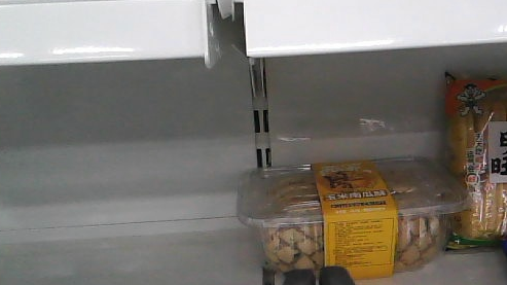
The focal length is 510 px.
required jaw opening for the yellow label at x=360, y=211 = 7.3 cm.
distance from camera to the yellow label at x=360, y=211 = 49.8 cm.
